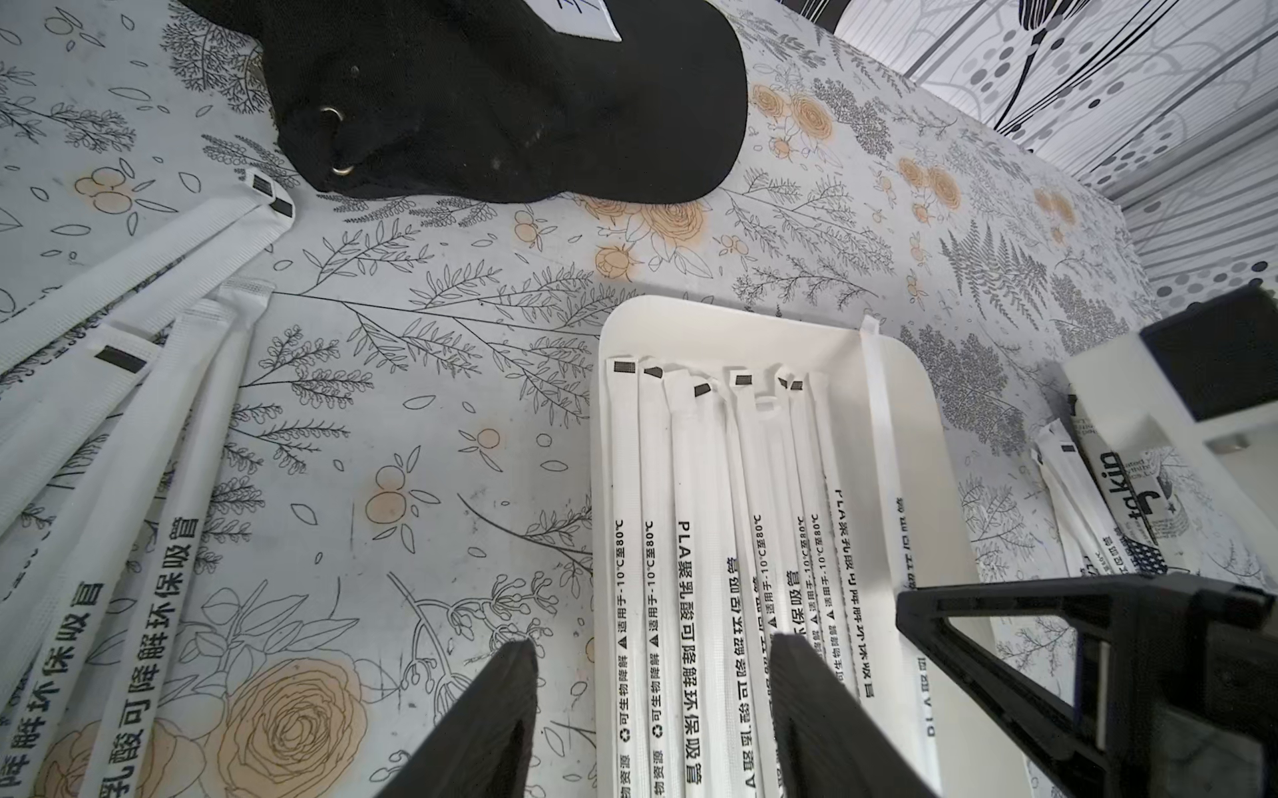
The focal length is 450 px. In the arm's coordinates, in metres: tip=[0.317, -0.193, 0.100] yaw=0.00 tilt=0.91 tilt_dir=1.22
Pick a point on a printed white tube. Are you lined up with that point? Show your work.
Printed white tube: at (623, 367)
Spot straight below the gripper: (552, 624)
Error right in the image: about 0.023 m
Error up in the image: about 0.100 m
Image right, in the arm's axes = (cos(yaw), sin(yaw)) = (cos(0.00), sin(0.00)) = (1.000, 0.000)
Image up, in the arm's axes = (-sin(yaw), cos(yaw)) = (0.000, 1.000)
Move = error right * image right + error up * image up = 0.023 * (1.000, 0.000) + 0.100 * (0.000, 1.000) = (0.023, 0.100) m
Goal = tip + move = (0.317, -0.193) + (0.023, 0.100) = (0.340, -0.093) m
Length of the move = sqrt(0.023^2 + 0.100^2) = 0.103 m
Lined up (within 0.02 m)? 0.103 >= 0.02, so no
